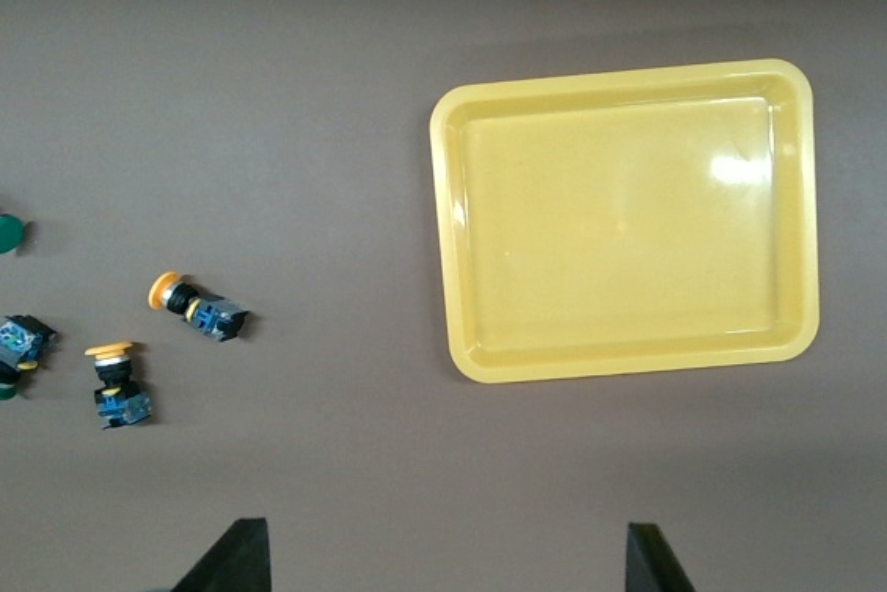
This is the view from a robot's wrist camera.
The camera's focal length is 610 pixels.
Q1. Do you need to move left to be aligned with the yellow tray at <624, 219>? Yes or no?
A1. No

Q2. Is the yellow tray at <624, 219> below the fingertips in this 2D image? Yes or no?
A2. No

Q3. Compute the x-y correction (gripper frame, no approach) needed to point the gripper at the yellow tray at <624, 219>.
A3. Right: 0.135 m, up: 0.101 m

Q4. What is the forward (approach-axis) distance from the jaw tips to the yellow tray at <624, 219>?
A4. 0.412 m

